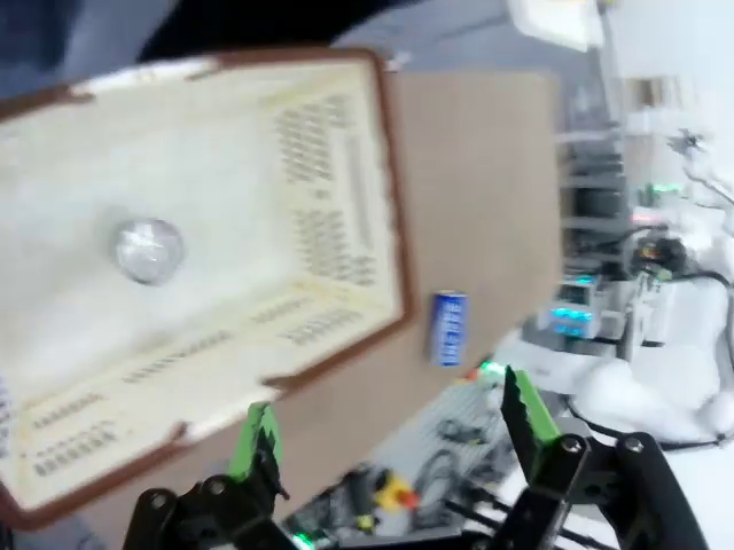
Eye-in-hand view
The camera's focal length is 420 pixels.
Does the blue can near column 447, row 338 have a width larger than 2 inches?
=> yes
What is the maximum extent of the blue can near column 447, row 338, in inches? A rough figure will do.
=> 5 inches
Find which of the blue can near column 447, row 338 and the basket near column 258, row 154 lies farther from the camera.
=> the blue can
